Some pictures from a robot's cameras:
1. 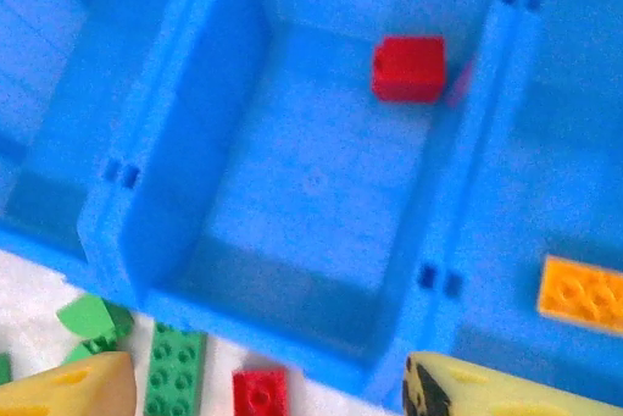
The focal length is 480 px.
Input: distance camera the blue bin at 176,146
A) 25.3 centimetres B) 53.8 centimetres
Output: A)
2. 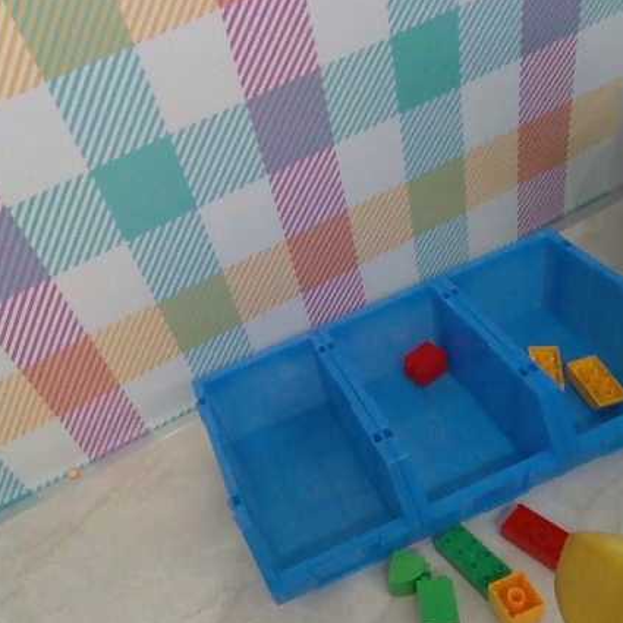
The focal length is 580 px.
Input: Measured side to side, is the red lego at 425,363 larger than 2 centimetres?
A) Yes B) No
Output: A)
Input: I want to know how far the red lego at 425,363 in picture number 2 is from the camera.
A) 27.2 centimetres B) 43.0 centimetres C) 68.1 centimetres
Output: C)
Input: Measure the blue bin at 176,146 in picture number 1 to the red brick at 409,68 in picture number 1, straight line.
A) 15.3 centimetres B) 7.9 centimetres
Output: A)
